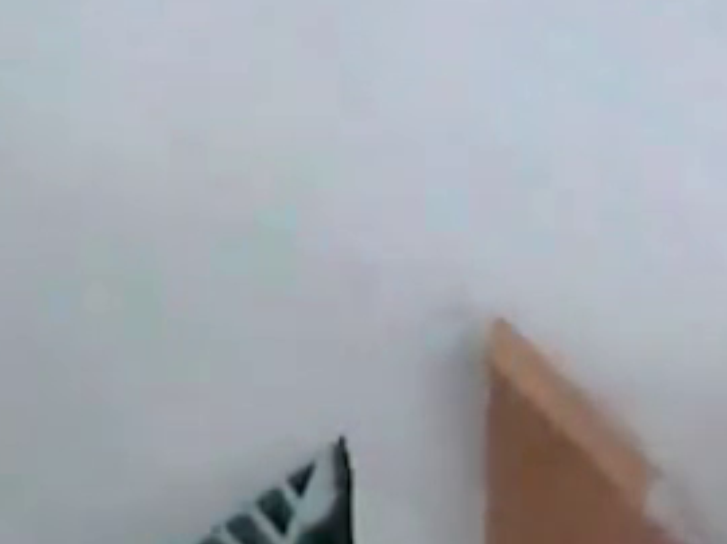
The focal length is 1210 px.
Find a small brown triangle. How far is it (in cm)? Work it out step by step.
Location: (574, 531)
Endpoints: (487, 531), (699, 530)
Apparent size = √((699 − 487)² + (531 − 530)²) = 212 px
Actual size ≈ 2.2 cm
Depth = focal length × actual size ÷ apparent size = 1210 × 2.2 ÷ 212 = 12.6 cm
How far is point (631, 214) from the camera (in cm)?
11.8
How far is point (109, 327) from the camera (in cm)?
13.5
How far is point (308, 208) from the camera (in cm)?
12.5
